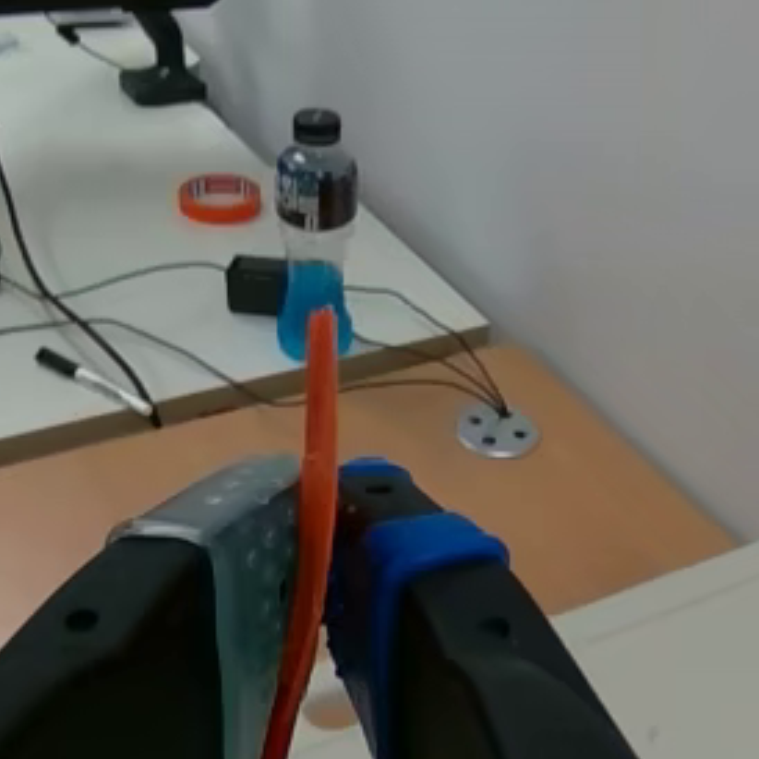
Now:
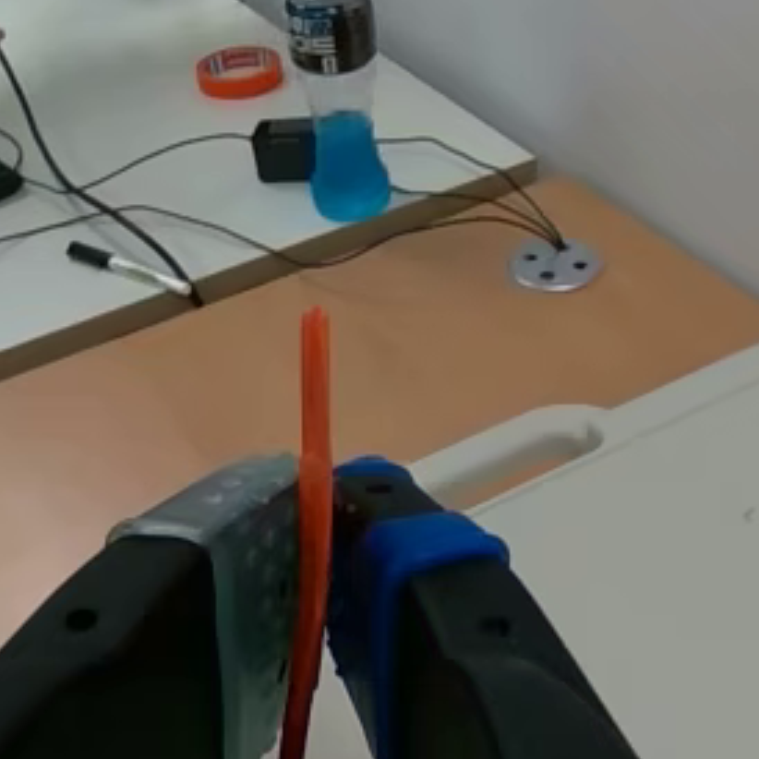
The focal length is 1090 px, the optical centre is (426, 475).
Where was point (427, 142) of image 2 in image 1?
[391, 295]
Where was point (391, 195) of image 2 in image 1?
[352, 342]
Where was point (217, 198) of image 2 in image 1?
[186, 321]
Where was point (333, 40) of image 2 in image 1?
[318, 201]
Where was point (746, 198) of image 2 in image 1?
[678, 396]
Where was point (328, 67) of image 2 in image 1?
[309, 224]
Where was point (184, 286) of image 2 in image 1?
[145, 406]
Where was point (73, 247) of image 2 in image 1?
[42, 353]
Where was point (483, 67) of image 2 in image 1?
[450, 232]
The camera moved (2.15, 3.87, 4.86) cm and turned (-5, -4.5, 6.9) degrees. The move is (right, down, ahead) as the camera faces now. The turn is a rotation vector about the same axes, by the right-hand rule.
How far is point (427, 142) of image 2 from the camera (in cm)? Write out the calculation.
Match in image 1: (391, 295)
Lens distortion: small
With the camera's turn undone = (391, 295) rotated by (5, 4.5, -6.9) degrees = (449, 196)
Parallax in y = 196 - 142 = 54 px
Pixels from centre = 196 - 475 = -279 px
Depth = (focal length × move down - pixels from centre × move ahead) / parallax = (1090 × 3.87 - (-279) × 4.86) / 54 = (4218.3 - (-1355.94)) / 54 = 5574.24 / 54 = 103.2 cm
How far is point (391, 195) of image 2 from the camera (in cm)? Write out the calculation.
Match in image 1: (352, 342)
Lens distortion: small
With the camera's turn undone = (352, 342) rotated by (5, 4.5, -6.9) degrees = (416, 250)
Parallax in y = 250 - 195 = 55 px
Pixels from centre = 250 - 475 = -225 px
Depth = (focal length × move down - pixels from centre × move ahead) / parallax = (1090 × 3.87 - (-225) × 4.86) / 55 = (4218.3 - (-1093.5)) / 55 = 5311.8 / 55 = 96.6 cm
